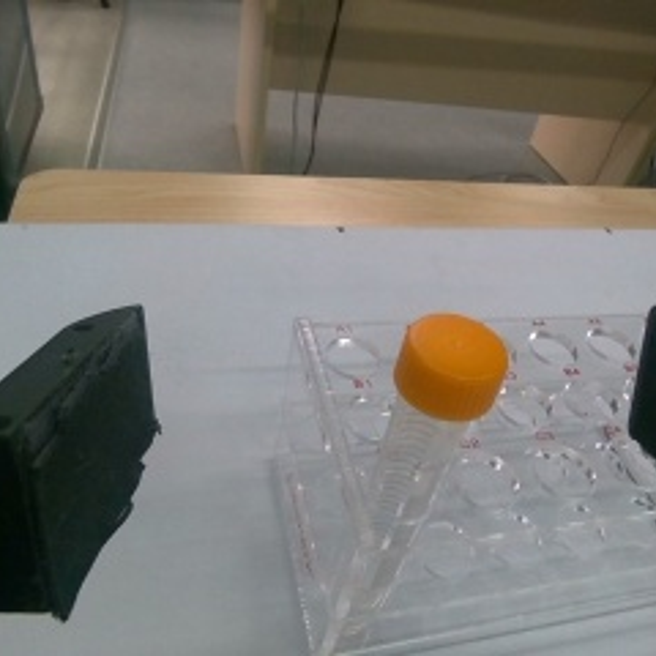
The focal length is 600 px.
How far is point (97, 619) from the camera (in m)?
0.181
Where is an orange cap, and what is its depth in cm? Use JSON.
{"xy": [452, 353], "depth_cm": 11.4}
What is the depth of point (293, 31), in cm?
136.9
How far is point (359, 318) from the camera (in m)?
0.308
